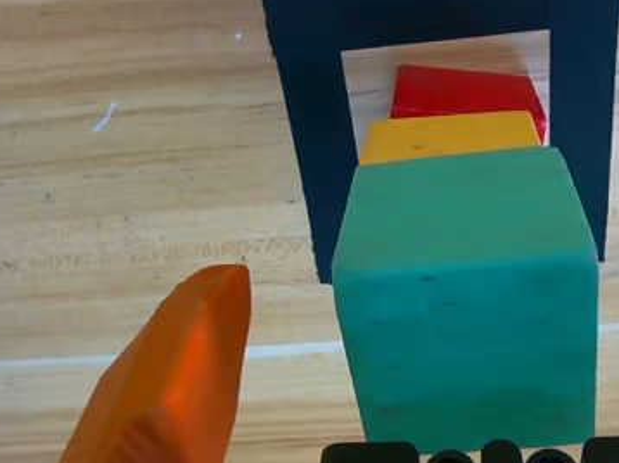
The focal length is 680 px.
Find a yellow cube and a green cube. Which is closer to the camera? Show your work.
Yellow cube: at (398, 139), depth ≈ 15.5 cm
Green cube: at (467, 268), depth ≈ 10.8 cm
Depths: 10.8 < 15.5
Closer to the camera: green cube
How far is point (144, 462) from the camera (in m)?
0.09
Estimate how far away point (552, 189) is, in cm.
11.8
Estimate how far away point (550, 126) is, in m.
0.21
